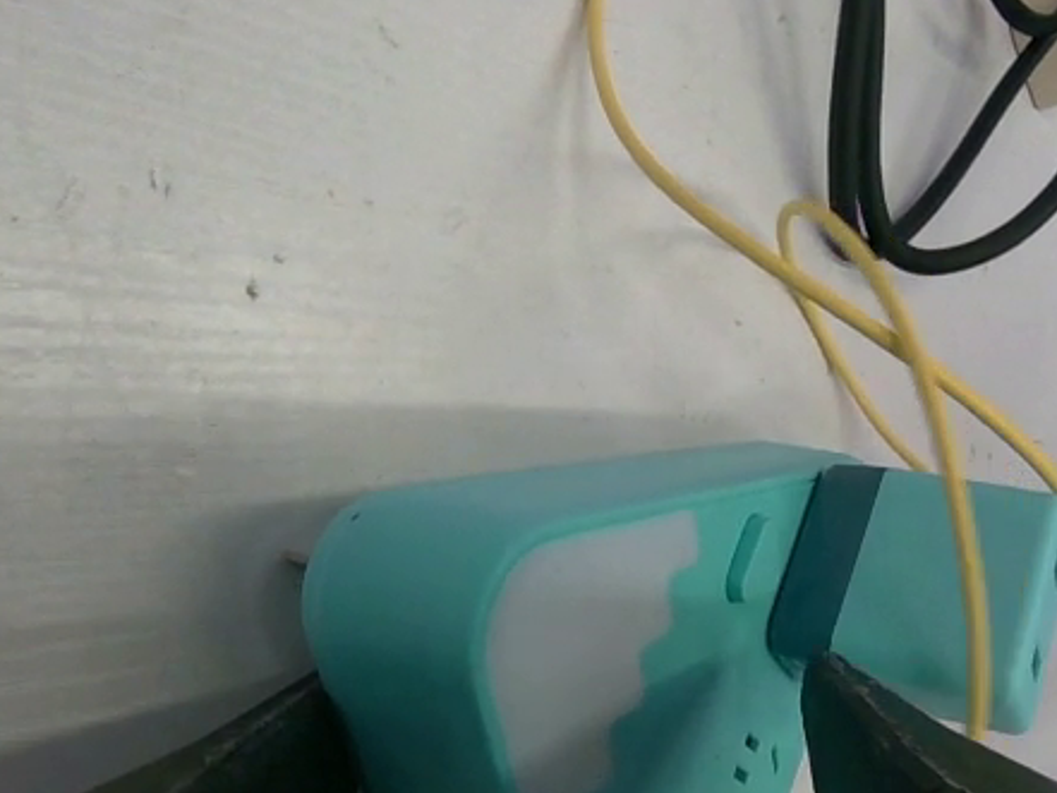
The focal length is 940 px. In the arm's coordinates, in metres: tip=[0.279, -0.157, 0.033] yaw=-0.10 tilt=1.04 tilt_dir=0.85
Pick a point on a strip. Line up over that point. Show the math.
Strip: at (478, 703)
Where the gripper would land: (584, 672)
Error right in the picture ≈ -0.038 m
Error up in the picture ≈ 0.006 m, after correcting for the viewing angle (in raw pixels, the point is below the landing spot)
Picture right, in the arm's axes = (cos(yaw), sin(yaw)) = (cos(-0.10), sin(-0.10)) = (0.995, -0.100)
Picture up, in the arm's axes = (-sin(yaw), cos(yaw)) = (0.100, 0.995)
Move = error right × picture right + error up × picture up = -0.038 × (0.995, -0.100) + 0.006 × (0.100, 0.995) = (-0.037, 0.010) m
Goal = tip + move = (0.279, -0.157) + (-0.037, 0.010) = (0.242, -0.147) m
Length of the move = √((-0.037)² + 0.010²) = 0.038 m
Lined up before the move (within 0.02 m)? 0.038 ≥ 0.02, so no
